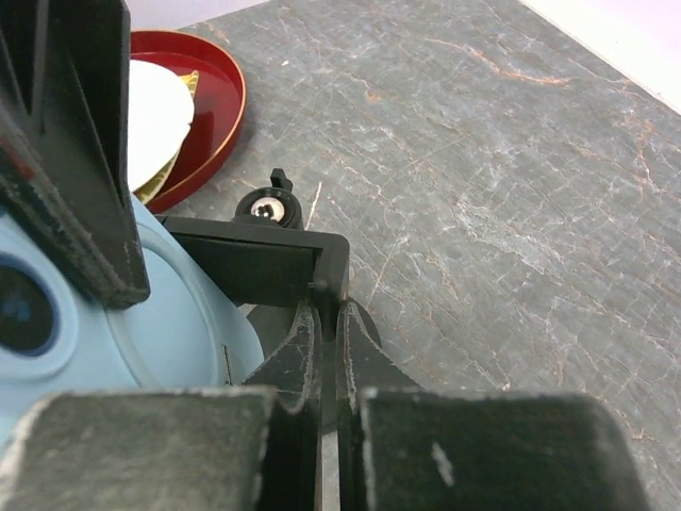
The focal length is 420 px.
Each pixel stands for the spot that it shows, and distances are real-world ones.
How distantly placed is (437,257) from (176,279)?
272mm

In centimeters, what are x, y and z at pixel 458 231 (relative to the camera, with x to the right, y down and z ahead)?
(10.6, -2.2, 36.8)

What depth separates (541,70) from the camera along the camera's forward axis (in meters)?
0.48

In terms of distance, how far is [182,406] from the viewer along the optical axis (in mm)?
34

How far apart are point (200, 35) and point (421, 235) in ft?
1.38

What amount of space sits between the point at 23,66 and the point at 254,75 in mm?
469

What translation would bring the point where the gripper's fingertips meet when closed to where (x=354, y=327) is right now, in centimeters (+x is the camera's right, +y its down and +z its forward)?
(0.7, -0.1, -3.0)

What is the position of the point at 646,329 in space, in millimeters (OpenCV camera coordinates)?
(234, 55, 313)

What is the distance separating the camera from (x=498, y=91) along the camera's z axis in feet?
1.51

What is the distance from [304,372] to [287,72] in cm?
48.2

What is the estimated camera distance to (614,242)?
35.3 centimetres

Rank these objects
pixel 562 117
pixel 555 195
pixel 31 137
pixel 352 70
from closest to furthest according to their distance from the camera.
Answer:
pixel 31 137 < pixel 555 195 < pixel 562 117 < pixel 352 70

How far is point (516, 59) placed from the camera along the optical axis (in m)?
0.49

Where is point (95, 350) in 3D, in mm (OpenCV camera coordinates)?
(-44, 17, 75)

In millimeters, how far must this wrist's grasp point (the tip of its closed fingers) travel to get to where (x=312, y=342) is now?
43

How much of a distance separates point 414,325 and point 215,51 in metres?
0.40

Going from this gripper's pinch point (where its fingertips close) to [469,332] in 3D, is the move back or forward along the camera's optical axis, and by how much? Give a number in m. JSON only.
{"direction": "forward", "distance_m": 0.170}

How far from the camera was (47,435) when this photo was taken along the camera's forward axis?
3.3 cm

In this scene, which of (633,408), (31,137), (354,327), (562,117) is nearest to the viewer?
(31,137)

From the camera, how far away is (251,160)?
16.76 inches

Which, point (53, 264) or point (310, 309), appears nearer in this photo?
point (53, 264)

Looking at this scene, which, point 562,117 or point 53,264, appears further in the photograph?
point 562,117

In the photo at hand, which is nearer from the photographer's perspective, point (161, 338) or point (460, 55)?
point (161, 338)

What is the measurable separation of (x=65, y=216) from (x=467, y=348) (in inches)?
11.52

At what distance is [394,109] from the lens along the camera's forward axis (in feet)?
1.49

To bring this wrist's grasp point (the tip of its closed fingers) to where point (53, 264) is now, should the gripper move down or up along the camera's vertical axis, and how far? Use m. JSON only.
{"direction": "up", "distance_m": 0.019}

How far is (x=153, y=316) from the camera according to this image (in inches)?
3.86
